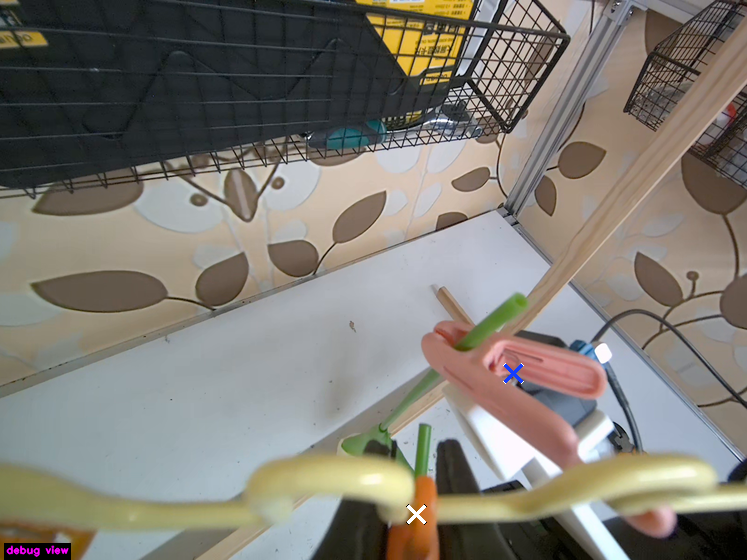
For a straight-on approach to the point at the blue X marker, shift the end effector 0.040 metres right and 0.001 metres up.
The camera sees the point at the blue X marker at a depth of 0.124 metres.
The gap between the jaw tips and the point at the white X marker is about 0.027 metres.
